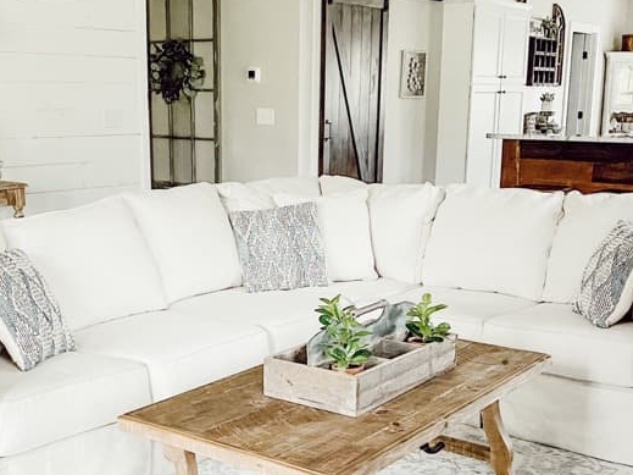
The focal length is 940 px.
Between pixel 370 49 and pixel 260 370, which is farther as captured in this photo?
pixel 370 49

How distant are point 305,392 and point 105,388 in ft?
2.29

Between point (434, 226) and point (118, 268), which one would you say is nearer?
point (118, 268)

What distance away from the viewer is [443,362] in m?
2.94

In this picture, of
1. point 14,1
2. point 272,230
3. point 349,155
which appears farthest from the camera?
point 349,155

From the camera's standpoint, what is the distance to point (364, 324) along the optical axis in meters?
3.05

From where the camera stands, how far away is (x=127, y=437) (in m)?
3.02

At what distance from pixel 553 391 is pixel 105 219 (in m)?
1.83

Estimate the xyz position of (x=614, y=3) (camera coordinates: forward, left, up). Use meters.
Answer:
(11.75, -3.55, 2.79)

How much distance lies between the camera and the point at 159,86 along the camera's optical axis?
7.99 m

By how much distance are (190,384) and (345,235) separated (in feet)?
4.93

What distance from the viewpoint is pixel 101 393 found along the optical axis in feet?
9.48

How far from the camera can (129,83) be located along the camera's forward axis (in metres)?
6.52

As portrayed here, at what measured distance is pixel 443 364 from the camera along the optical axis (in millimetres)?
2943

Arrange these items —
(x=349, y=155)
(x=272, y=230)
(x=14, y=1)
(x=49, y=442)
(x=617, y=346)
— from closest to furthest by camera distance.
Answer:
(x=49, y=442)
(x=617, y=346)
(x=272, y=230)
(x=14, y=1)
(x=349, y=155)

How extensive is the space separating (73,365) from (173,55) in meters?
5.25

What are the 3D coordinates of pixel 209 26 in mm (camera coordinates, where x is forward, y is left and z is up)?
(7585, 857, 1667)

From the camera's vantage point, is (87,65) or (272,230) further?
(87,65)

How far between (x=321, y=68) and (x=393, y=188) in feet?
8.91

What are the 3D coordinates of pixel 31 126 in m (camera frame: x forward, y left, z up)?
(5.88, 1.79, 0.69)

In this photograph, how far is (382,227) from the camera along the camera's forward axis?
180 inches

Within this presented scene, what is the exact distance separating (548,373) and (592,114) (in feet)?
28.4

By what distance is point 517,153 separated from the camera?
654 centimetres
